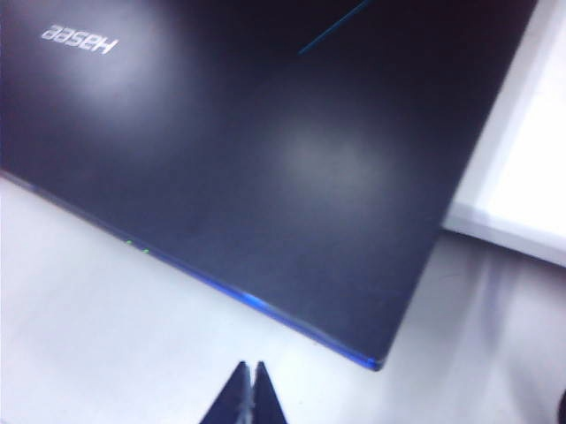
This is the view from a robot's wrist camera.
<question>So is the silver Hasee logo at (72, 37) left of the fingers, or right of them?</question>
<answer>Left</answer>
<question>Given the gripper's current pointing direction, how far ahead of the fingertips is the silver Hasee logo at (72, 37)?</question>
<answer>Around 14.5 cm</answer>
